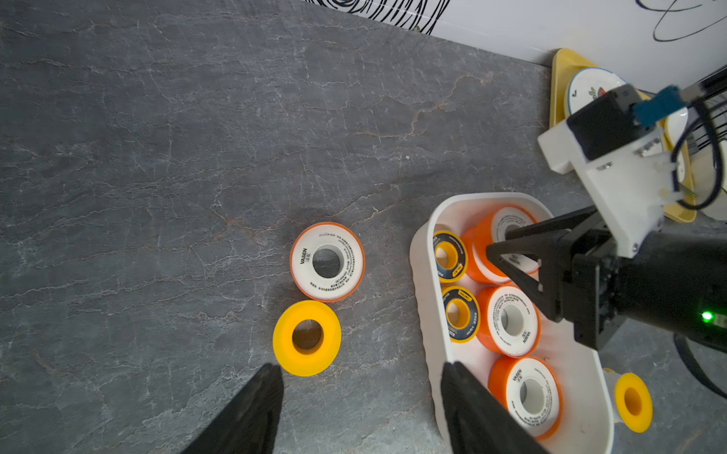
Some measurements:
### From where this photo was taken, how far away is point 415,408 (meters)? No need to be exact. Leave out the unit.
0.25

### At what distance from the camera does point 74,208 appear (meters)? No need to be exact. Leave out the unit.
0.22

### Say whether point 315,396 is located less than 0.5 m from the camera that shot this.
Yes.

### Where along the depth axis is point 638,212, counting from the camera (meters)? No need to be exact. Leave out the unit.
0.16

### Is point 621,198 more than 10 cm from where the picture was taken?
Yes.

